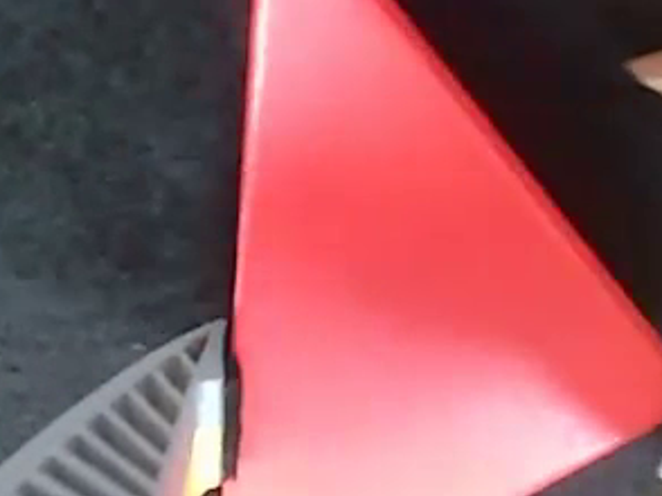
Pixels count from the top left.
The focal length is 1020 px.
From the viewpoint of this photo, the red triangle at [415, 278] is 4 inches away.
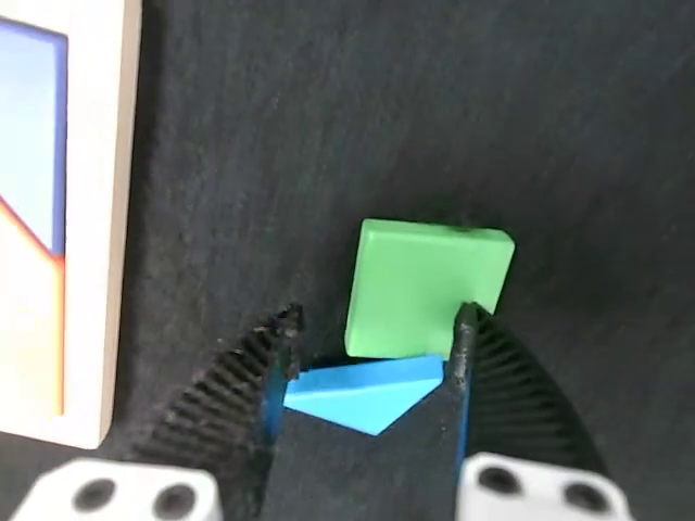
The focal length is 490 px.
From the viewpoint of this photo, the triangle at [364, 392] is 5 inches away.
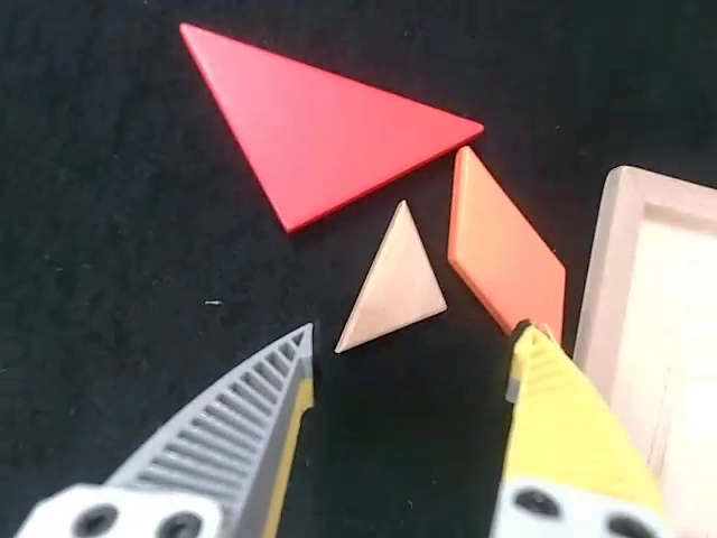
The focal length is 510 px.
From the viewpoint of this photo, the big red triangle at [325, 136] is 6 inches away.
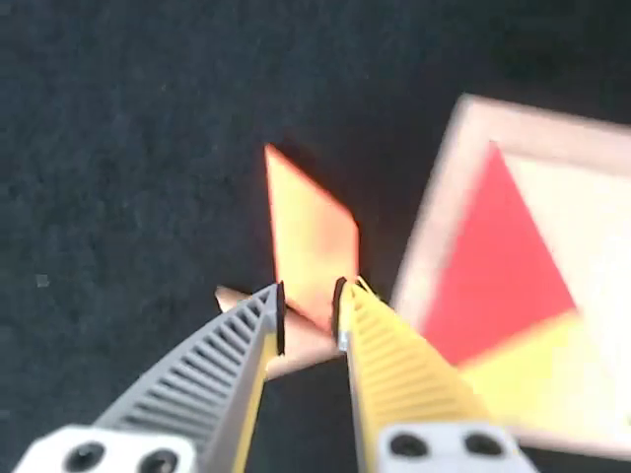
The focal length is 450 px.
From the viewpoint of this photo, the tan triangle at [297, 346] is 6 inches away.
